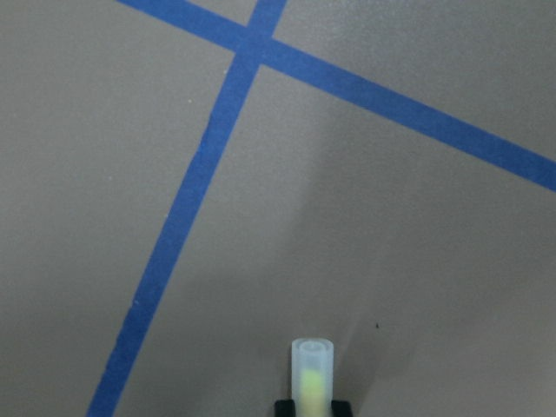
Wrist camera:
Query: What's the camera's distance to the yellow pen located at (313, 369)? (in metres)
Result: The depth is 0.147 m.
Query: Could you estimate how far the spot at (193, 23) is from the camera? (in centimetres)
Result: I'd say 15.0 cm.
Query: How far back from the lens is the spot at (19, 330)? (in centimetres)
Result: It's roughly 16.0 cm from the lens.
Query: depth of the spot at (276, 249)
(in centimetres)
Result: I'd say 15.6 cm.
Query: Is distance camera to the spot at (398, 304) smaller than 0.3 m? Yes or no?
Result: yes
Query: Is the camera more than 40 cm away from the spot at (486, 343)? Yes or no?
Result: no
